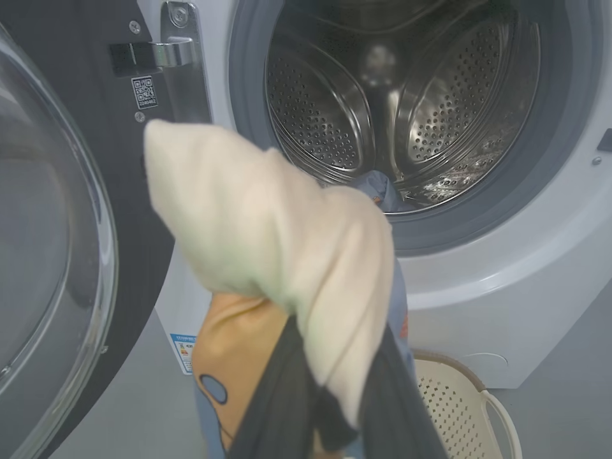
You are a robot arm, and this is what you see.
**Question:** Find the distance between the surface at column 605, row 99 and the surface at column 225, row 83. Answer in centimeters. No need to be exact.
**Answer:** 33

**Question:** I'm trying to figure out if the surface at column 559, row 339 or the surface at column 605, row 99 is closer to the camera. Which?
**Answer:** surface at column 605, row 99

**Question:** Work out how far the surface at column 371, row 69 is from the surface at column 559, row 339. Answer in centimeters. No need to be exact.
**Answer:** 52

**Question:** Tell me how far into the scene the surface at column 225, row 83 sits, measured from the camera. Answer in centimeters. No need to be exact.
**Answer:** 26

